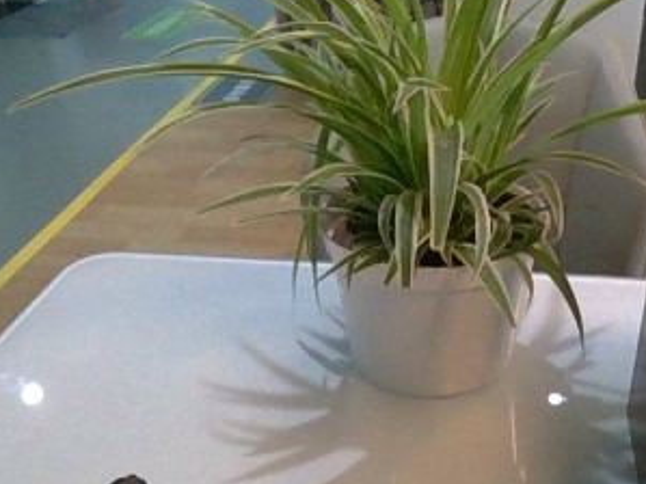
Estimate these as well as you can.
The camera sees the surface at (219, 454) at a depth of 0.654 m.
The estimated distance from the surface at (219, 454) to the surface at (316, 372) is 0.123 m.
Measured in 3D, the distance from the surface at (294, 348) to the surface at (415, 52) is 0.290 m.
